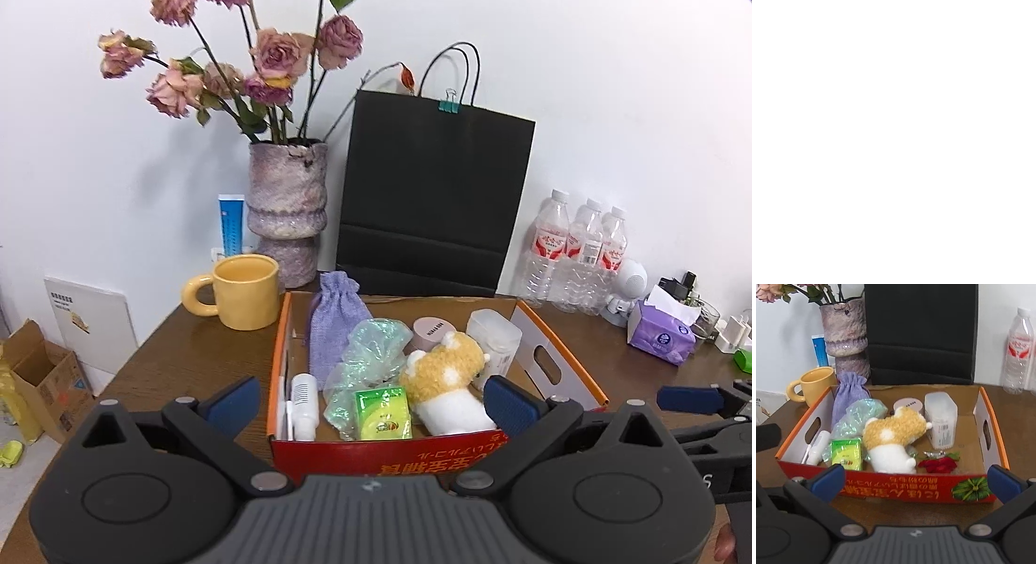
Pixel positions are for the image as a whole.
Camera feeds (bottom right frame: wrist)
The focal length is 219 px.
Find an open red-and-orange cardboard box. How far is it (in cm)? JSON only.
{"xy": [993, 426], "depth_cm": 32.4}
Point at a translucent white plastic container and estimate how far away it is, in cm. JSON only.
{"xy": [941, 420], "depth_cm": 34.4}
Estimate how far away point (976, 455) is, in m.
0.368
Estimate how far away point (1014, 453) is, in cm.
36.8
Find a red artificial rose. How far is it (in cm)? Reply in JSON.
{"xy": [941, 464], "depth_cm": 31.2}
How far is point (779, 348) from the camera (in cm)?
76.9
